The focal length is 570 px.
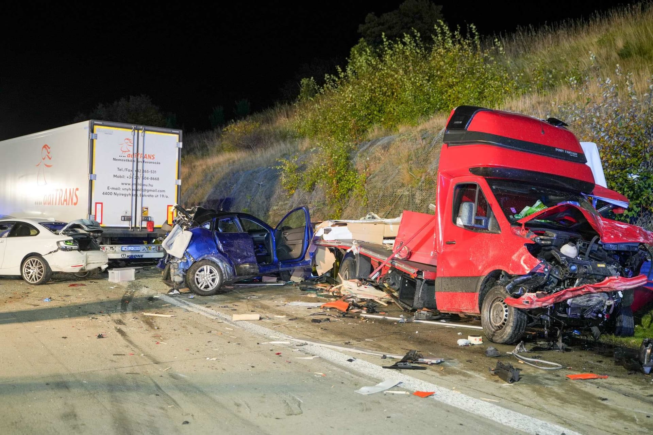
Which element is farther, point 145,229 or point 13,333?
point 145,229

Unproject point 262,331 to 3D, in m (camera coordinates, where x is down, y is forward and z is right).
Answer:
(1.59, 7.94, -0.90)

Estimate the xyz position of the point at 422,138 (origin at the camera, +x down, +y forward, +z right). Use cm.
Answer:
(-269, 1928, 326)

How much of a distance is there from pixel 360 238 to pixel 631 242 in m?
5.62

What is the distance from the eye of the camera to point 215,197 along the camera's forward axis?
29656mm

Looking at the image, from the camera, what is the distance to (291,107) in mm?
40438

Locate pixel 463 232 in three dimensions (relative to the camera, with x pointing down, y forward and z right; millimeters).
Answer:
(214, 7891, 1896)

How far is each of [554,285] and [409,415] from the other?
9.89 feet

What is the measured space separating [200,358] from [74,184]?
9440 mm

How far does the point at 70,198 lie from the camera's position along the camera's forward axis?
14320 mm

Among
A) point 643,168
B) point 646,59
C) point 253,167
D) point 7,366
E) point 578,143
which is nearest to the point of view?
point 7,366

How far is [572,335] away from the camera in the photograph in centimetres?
815

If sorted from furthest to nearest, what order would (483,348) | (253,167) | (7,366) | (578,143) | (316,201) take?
(253,167), (316,201), (578,143), (483,348), (7,366)

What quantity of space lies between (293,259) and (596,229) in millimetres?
6926

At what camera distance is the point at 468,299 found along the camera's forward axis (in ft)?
25.0

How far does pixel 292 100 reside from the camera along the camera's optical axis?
4722 cm

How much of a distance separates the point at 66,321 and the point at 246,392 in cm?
444

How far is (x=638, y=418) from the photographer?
4.69 meters

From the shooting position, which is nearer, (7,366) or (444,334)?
(7,366)

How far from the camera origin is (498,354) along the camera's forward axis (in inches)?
263

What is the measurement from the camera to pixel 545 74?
19.6 metres

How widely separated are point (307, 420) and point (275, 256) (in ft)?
26.2

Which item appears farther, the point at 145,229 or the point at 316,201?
the point at 316,201
